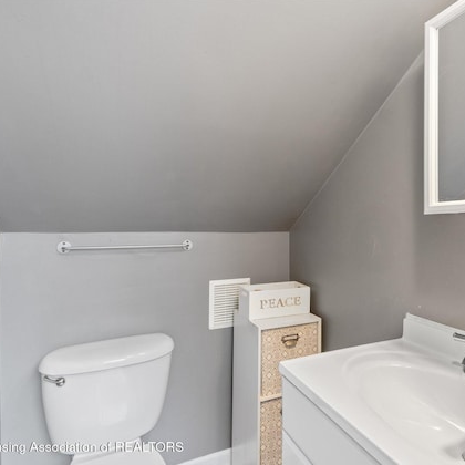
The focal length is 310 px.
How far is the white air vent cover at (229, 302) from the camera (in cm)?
166.0
